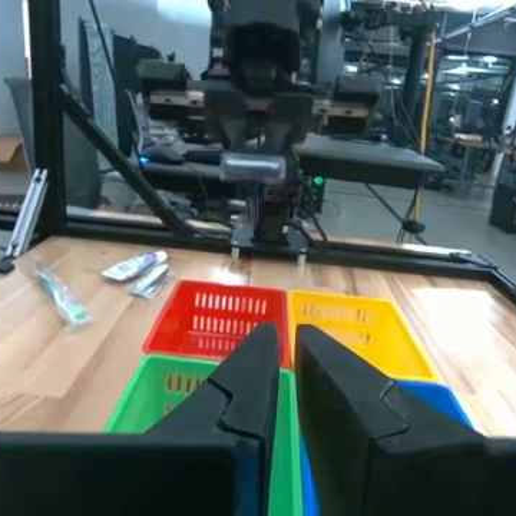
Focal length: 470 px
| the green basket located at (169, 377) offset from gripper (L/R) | Left: 7.2 centimetres. |
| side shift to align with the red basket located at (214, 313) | Left: 5.1 centimetres. |
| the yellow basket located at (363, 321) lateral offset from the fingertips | Right: 10.5 centimetres. |
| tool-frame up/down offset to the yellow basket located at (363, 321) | Down: 17.7 centimetres. |
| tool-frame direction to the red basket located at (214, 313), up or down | Down. |
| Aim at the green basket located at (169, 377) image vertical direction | Down. |
